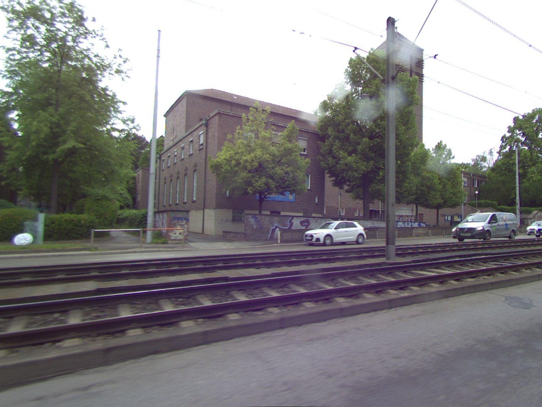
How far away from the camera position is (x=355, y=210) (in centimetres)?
6163

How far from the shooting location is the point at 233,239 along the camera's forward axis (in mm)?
20737

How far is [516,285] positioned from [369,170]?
27091 millimetres

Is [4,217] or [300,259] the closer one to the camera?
[300,259]

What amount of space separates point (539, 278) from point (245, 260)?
706 cm

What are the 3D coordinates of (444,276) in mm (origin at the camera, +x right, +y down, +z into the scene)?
(3955, 1602, 7434)

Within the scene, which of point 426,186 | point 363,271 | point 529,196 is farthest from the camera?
point 529,196

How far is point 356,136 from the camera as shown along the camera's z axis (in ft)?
90.9

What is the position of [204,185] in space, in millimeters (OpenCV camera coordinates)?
(-5627, -1479, 28728)

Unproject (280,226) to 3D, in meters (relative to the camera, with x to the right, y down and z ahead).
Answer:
(0.69, 1.51, 22.58)

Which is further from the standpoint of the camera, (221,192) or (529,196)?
(529,196)

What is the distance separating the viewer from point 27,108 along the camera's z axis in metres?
21.8

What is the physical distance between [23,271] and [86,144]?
1591cm

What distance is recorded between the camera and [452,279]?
7.27m

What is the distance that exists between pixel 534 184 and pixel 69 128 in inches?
2400

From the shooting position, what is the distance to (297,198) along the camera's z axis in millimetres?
30663

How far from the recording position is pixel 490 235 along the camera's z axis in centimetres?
2075

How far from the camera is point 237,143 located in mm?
22876

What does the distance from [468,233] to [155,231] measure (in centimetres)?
1992

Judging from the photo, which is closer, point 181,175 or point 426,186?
point 181,175

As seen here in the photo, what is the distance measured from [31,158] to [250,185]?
13.0 metres

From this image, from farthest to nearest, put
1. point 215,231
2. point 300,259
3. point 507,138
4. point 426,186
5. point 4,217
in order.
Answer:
point 507,138, point 426,186, point 215,231, point 4,217, point 300,259

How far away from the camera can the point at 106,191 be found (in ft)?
71.8
